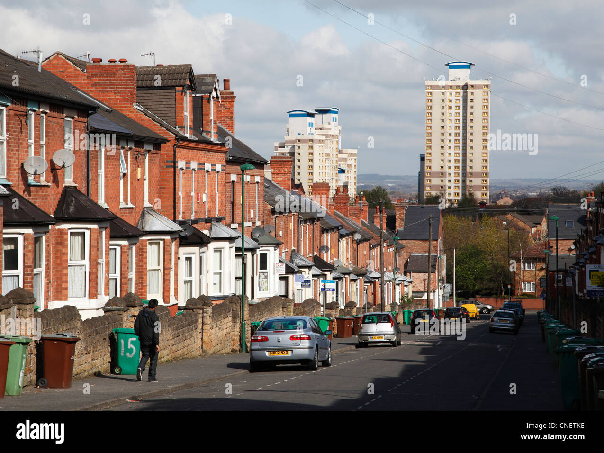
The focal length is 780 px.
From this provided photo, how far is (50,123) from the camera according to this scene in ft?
67.7

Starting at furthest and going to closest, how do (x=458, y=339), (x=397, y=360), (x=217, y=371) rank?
(x=458, y=339) → (x=397, y=360) → (x=217, y=371)

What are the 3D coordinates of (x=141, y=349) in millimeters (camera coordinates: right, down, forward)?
(-3485, 2667, 16899)

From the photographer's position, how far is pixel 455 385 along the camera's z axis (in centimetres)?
1734

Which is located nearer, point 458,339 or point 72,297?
point 72,297

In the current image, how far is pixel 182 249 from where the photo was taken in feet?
96.4

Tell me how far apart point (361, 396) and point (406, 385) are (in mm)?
2744

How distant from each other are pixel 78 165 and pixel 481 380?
12.6 metres

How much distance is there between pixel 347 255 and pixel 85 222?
141 feet

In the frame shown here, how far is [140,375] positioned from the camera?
16.6m

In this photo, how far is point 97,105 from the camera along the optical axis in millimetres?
23237

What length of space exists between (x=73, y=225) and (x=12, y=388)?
835cm

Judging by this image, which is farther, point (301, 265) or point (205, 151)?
point (301, 265)

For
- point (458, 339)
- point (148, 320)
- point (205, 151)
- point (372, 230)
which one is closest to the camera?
point (148, 320)

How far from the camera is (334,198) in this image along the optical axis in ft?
234

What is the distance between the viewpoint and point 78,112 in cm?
2213

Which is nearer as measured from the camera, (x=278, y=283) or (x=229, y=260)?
(x=229, y=260)

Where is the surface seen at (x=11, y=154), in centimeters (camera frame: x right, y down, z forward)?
(-703, -175, 1886)

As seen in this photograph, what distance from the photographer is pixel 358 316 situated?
4519cm

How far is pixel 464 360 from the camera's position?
85.4ft

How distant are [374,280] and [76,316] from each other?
174 ft

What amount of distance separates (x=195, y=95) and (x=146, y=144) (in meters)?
5.91

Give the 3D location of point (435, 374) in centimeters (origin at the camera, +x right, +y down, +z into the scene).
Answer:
(346, 383, 2026)
